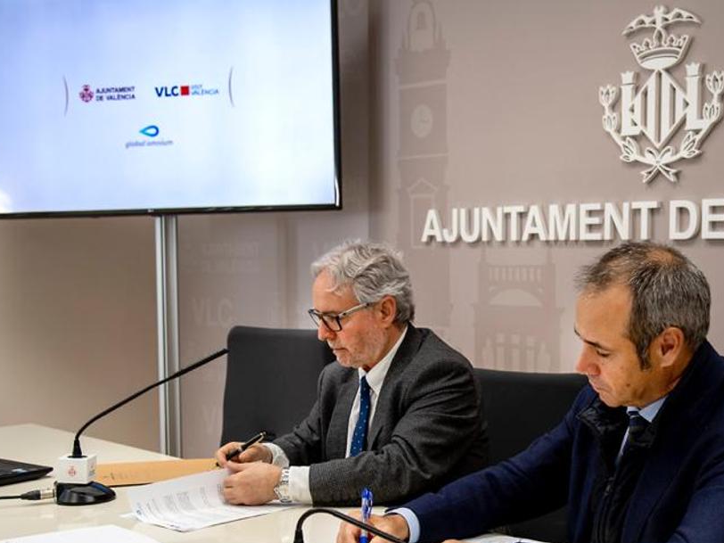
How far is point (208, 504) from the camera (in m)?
2.021
